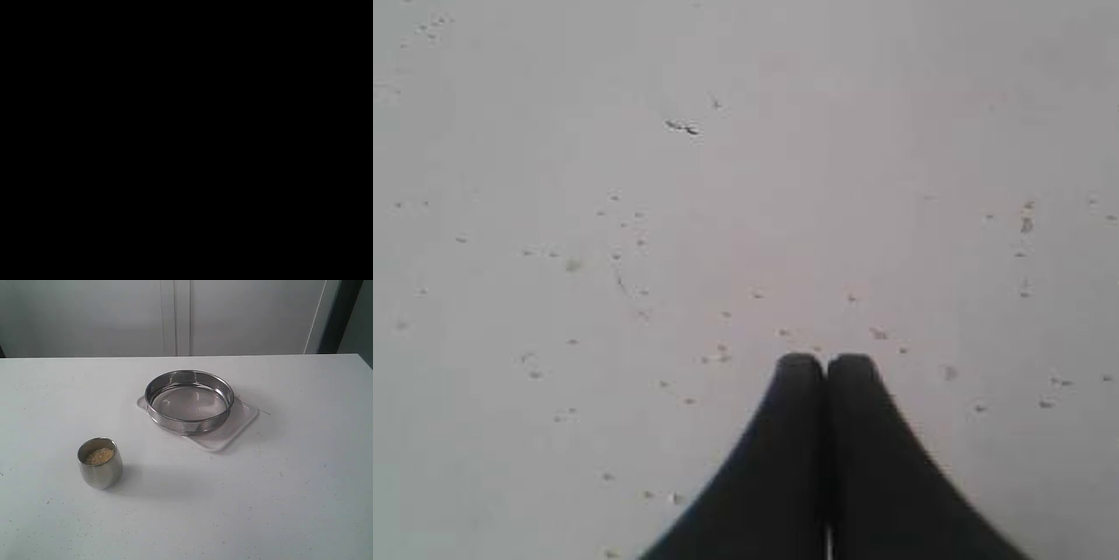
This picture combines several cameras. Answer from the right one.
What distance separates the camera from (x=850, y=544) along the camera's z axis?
0.08 m

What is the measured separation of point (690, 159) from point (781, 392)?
0.695 feet

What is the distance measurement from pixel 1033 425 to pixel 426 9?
31.0 centimetres

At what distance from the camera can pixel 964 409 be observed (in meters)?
0.24

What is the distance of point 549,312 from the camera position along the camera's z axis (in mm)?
277

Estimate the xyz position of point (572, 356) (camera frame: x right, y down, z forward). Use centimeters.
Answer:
(-5.2, 2.2, 26.7)

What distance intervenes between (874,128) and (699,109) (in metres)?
0.07

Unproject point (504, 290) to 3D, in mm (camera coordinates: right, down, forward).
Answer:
(-78, 3, 285)

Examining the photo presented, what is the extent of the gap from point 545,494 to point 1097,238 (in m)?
0.18

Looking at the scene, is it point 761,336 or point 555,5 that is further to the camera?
point 555,5

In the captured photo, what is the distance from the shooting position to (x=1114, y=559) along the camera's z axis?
21.1 centimetres

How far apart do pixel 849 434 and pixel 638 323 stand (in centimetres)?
18.2

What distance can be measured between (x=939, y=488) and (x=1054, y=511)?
6.04 inches

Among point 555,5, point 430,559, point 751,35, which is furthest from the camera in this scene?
point 555,5

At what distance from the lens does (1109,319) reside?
9.69 inches

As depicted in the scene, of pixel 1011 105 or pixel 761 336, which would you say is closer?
pixel 761 336

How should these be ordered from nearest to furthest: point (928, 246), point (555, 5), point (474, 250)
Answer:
1. point (928, 246)
2. point (474, 250)
3. point (555, 5)

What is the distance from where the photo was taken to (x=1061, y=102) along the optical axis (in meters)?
0.30

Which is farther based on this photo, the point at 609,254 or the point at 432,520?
the point at 609,254

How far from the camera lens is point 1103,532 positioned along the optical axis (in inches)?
8.46

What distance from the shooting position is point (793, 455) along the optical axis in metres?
0.09

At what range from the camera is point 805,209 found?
0.29 metres

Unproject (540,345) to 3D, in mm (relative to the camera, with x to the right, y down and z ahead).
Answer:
(-63, 20, 271)
